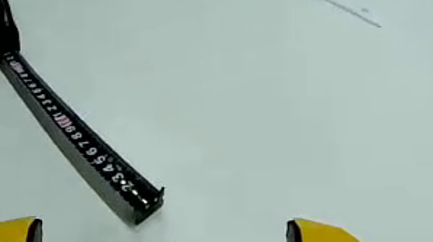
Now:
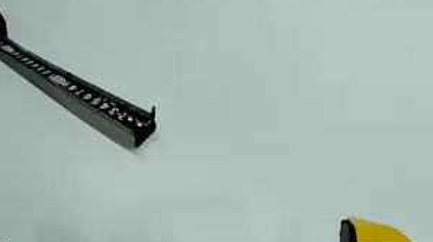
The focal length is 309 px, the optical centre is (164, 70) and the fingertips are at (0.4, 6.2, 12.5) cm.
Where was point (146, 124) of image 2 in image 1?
[151, 202]
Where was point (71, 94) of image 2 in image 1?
[74, 145]
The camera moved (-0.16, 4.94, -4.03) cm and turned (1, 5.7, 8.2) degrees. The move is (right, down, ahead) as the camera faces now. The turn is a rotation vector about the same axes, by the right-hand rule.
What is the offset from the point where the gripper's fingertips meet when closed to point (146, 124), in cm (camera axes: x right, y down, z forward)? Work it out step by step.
Match in image 1: (151, 202)
Lens distortion: too large to triangulate
Depth ≈ 22.7 cm
Right of the camera = (x − centre x) × depth ÷ focal length = (146 − 164) × 22.7 ÷ 309 = -1.3 cm
Down from the camera = (y − centre y) × depth ÷ focal length = (124 − 70) × 22.7 ÷ 309 = 4.0 cm
Offset = (right, down, depth) − fingertips = (-1.3, 4.0, 22.7) − (0.4, 6.2, 12.5) = (-1.7, -2.2, 10.2) cm
Would the fingertips close on that exact spot? no
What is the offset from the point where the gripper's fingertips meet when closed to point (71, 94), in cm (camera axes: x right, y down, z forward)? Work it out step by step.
Match in image 1: (74, 145)
Lens distortion: small
Without the rotation = (74, 145) rotated by (-1, -5.7, -8.2) degrees = (52, 168)
Parallax in y = 168 − 94 = 74 px
Pixels from centre = 168 − 70 = 98 px
Depth = (focal length × move down − pixels from centre × move ahead) ÷ parallax = (309 × 4.94 − 98 × (-4.03)) ÷ 74 = (1526.46 − (-394.94)) ÷ 74 = 1921.4 ÷ 74 = 26.0 cm
Right of the camera ≈ -8.0 cm
Down from the camera ≈ 2.1 cm
Offset = (right, down, depth) − fingertips = (-8.0, 2.1, 26.0) − (0.4, 6.2, 12.5) = (-8.4, -4.1, 13.5) cm
Would the fingertips close on that exact spot? no
